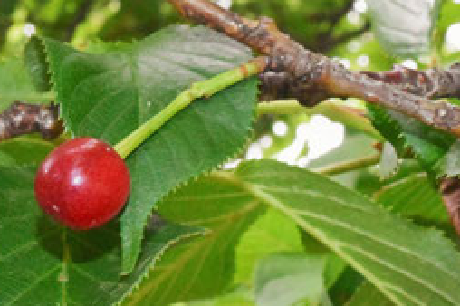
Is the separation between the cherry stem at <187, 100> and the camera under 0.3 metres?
yes

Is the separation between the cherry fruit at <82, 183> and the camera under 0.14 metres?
no

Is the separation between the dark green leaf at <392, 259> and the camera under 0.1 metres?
no

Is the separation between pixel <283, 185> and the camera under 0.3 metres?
yes

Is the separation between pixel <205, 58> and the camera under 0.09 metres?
no

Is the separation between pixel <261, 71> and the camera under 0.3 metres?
yes

